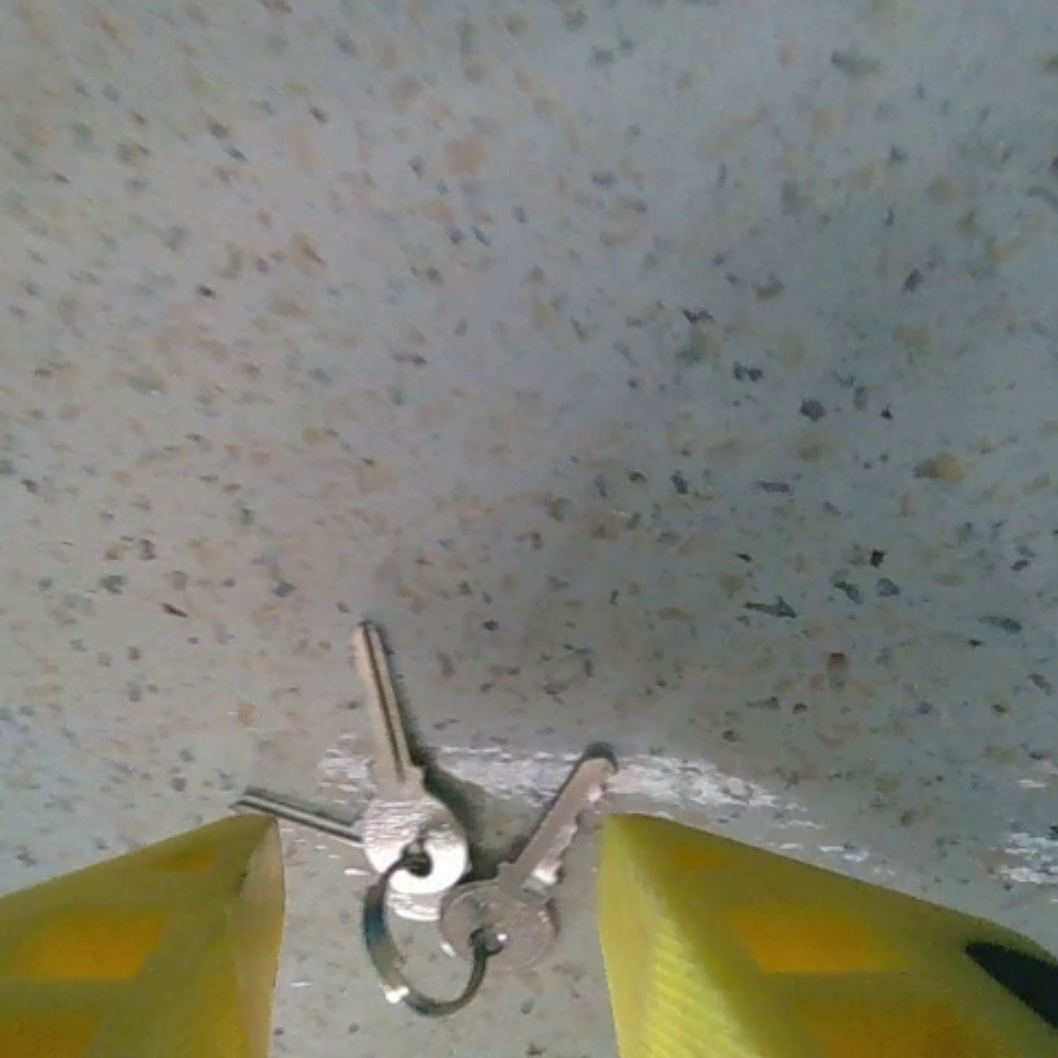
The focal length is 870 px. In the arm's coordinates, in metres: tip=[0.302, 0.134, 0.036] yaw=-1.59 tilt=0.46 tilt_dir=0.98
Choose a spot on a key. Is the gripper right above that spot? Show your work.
Key: pixel (508, 904)
Going straight down, the gripper lands at: (512, 755)
Offset right in the picture: about -0.001 m
Offset up in the picture: about -0.024 m
Picture right, in the arm's axes = (cos(yaw), sin(yaw)) = (cos(-1.59), sin(-1.59)) = (-0.019, -1.000)
Picture up, in the arm's axes = (-sin(yaw), cos(yaw)) = (1.000, -0.019)
Move = offset right * picture right + offset up * picture up = -0.001 * (-0.019, -1.000) + (-0.024) * (1.000, -0.019) = (-0.024, 0.001) m
Goal = tip + move = (0.302, 0.134) + (-0.024, 0.001) = (0.278, 0.135) m
Length of the move = sqrt((-0.024)^2 + 0.001^2) = 0.024 m
Lined up (within 0.02 m)? 0.024 >= 0.02, so no
